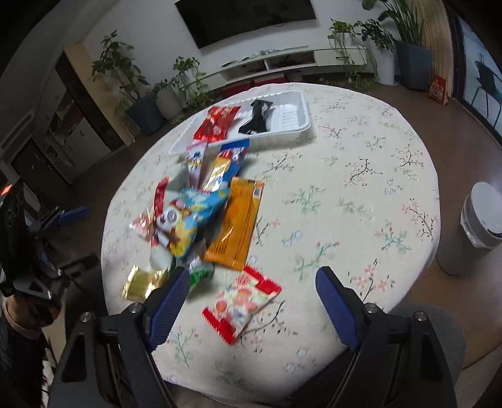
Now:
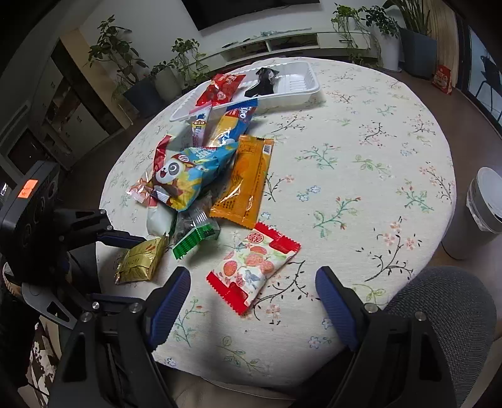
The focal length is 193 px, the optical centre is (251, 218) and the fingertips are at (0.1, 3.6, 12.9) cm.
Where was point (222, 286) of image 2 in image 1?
[215, 320]
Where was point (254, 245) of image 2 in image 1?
[241, 286]
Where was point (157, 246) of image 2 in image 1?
[159, 279]
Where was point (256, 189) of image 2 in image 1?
[245, 234]
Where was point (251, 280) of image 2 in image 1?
[238, 317]
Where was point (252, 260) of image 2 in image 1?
[239, 300]
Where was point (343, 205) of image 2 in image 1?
[322, 250]
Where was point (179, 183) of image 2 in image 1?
[177, 231]
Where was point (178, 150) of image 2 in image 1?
[176, 191]
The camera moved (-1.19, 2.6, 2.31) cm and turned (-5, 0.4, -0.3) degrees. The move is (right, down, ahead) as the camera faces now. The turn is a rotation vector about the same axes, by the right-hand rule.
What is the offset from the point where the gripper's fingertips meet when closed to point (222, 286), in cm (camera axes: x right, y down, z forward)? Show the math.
Match in image 1: (215, 320)
Lens distortion: too large to triangulate
Estimated depth ~ 13.3 cm
Right of the camera ~ -2.1 cm
Down from the camera ~ 4.9 cm
Offset = (right, down, depth) - fingertips = (-2.1, 4.9, 13.3) - (0.1, 3.6, 12.9) = (-2.2, 1.3, 0.4) cm
Would closing now pinch that exact spot? maybe
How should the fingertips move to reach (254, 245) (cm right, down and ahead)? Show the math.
Match in image 1: (241, 286)
Lens distortion: too large to triangulate
Estimated depth ~ 14.3 cm
Right of the camera = (x - centre x) * depth / focal length = (254 - 251) * 14.3 / 193 = 0.2 cm
Down from the camera = (y - centre y) * depth / focal length = (245 - 218) * 14.3 / 193 = 2.0 cm
Offset = (right, down, depth) - fingertips = (0.2, 2.0, 14.3) - (0.1, 3.6, 12.9) = (0.1, -1.6, 1.4) cm
Would closing now pinch that exact spot? no
